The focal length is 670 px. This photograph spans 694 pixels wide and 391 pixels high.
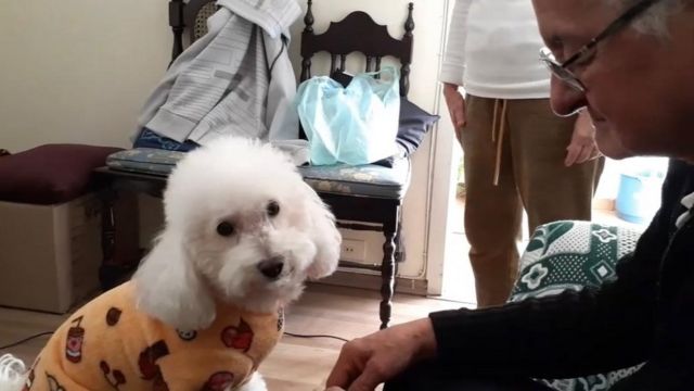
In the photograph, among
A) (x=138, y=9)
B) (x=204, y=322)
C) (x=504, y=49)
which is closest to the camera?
(x=204, y=322)

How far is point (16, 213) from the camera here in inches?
86.4

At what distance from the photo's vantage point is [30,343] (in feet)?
6.73

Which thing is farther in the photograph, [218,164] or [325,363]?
[325,363]

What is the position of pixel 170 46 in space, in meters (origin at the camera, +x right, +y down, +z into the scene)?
(-0.66, -0.56, 2.51)

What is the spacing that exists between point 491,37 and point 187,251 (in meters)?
0.86

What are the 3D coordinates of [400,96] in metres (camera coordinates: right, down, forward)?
(0.19, -0.35, 2.33)

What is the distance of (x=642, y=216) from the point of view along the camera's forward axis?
3594mm

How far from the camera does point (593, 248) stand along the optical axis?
1.03 m

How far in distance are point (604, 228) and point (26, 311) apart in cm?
195

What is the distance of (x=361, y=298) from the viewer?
2.51 m

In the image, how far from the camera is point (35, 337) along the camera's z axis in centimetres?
209

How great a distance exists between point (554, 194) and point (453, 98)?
1.39 ft

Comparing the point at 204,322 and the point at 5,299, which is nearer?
the point at 204,322

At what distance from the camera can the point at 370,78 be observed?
7.36 feet

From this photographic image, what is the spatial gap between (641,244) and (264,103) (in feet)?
5.18

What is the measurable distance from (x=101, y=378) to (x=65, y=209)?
1.16 m

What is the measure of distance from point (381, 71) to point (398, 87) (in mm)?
104

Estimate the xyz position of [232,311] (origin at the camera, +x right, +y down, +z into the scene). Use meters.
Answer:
(-0.21, 0.22, 1.25)

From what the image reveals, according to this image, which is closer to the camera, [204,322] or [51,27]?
[204,322]

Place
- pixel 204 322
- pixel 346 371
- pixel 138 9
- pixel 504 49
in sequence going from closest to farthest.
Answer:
1. pixel 346 371
2. pixel 204 322
3. pixel 504 49
4. pixel 138 9

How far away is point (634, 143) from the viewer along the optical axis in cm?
65

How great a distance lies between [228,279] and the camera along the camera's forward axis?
45.3 inches
